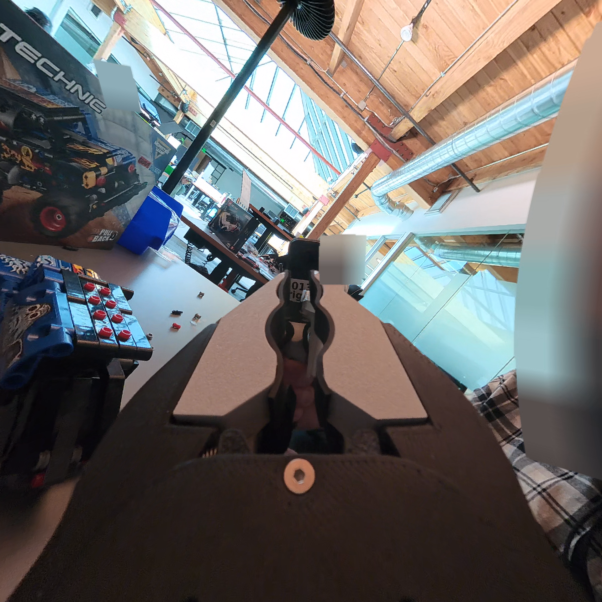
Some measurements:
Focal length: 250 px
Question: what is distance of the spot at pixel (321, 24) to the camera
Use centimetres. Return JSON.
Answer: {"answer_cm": 127.5}

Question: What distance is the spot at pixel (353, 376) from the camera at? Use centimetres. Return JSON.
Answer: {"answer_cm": 7.4}

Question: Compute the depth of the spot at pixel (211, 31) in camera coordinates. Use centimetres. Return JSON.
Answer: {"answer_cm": 450.9}

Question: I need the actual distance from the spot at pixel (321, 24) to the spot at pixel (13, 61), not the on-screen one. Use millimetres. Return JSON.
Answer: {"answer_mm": 1666}

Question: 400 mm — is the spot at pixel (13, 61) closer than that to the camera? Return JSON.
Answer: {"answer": true}

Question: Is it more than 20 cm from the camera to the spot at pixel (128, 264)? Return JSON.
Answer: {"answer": true}

